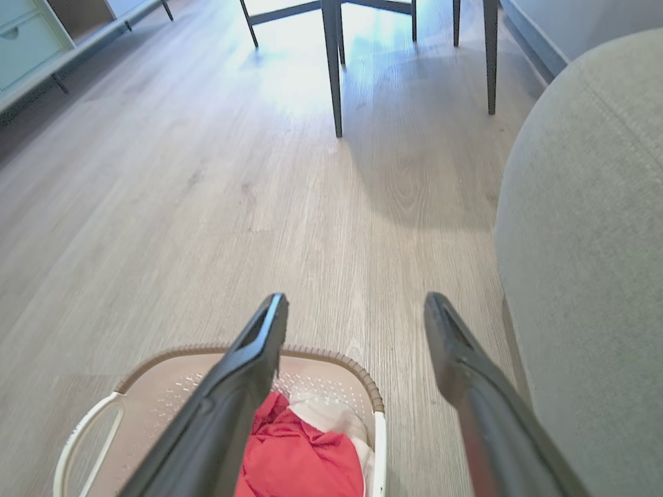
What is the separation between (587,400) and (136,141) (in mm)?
1357

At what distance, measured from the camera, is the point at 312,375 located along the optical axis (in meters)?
0.354

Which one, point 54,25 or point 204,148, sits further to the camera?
point 54,25

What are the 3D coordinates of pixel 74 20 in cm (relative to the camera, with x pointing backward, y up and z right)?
(-164.8, 109.8, -123.7)

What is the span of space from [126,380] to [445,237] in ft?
1.674

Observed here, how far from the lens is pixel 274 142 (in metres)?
0.973

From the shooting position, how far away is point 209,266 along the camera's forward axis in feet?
2.315

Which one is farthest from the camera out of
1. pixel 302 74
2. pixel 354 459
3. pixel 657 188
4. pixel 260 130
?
pixel 302 74

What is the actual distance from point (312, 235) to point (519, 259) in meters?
0.436

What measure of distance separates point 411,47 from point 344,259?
3.159 feet

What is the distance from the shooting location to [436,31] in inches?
48.70

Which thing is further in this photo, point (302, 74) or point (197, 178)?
point (302, 74)

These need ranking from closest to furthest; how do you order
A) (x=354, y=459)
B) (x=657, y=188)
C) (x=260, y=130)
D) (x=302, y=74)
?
(x=657, y=188)
(x=354, y=459)
(x=260, y=130)
(x=302, y=74)

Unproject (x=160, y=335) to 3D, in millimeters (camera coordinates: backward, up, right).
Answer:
(-615, -153, -298)

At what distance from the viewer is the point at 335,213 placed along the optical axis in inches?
28.30

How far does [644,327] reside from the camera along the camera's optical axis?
16.5cm

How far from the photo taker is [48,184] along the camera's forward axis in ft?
3.706

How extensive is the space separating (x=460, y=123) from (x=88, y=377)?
0.929m

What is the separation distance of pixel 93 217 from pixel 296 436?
85.7cm

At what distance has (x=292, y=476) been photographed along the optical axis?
1.162ft

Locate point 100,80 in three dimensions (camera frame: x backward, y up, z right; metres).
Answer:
(-1.740, 0.843, -1.156)

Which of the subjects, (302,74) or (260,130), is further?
(302,74)

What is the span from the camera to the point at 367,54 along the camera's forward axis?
4.061 ft
